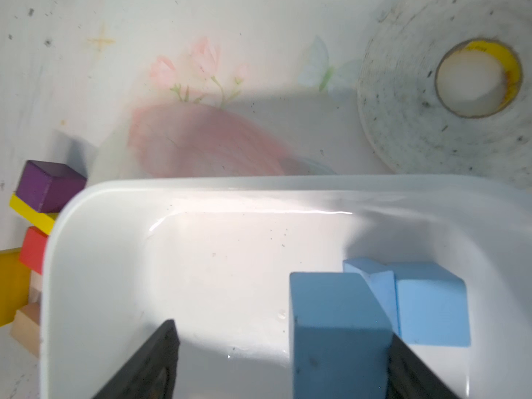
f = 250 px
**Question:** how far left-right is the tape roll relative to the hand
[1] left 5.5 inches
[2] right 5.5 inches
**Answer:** [2] right 5.5 inches

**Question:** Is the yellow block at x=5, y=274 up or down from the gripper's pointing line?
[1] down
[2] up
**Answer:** [1] down

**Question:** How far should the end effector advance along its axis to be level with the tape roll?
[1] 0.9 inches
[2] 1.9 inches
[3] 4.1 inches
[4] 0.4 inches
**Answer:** [3] 4.1 inches

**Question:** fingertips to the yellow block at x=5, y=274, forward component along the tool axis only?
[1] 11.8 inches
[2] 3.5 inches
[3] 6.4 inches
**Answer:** [2] 3.5 inches

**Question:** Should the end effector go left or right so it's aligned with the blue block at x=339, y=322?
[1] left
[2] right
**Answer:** [2] right

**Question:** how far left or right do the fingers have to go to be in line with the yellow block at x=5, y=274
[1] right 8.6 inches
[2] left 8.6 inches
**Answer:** [2] left 8.6 inches

